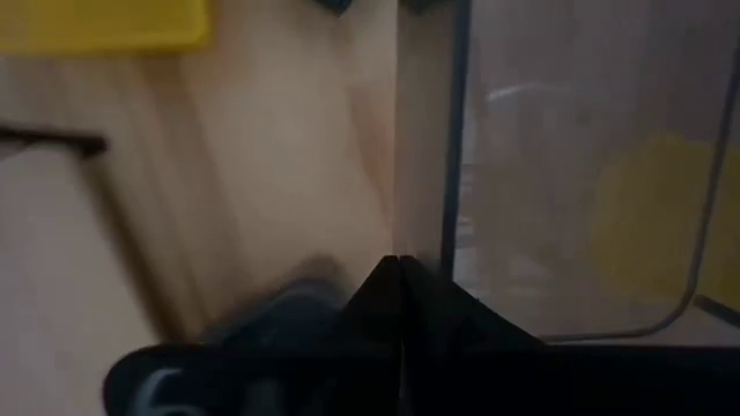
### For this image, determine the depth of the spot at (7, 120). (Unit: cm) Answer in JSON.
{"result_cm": 28}

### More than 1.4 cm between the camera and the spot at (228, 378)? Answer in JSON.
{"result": true}

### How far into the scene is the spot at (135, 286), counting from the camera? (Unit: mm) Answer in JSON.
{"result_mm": 273}

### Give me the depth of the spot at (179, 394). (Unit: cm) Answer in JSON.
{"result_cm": 3}

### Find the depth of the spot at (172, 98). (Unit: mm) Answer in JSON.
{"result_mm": 287}

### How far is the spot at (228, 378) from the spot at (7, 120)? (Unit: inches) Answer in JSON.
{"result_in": 15}

